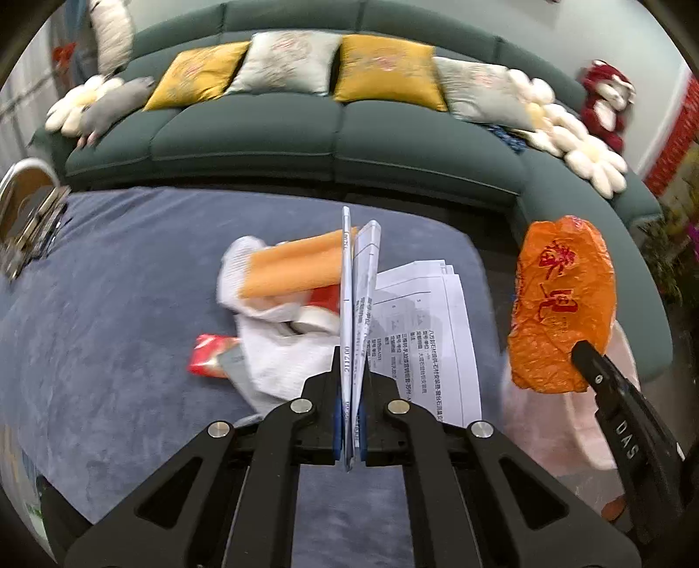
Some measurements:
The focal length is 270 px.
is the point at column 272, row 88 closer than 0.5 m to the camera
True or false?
False

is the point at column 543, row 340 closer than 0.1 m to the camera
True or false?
False

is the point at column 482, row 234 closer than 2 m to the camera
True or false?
True

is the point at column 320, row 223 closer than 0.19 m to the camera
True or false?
False

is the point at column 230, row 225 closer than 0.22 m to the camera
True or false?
False

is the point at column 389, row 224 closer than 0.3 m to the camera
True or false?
False

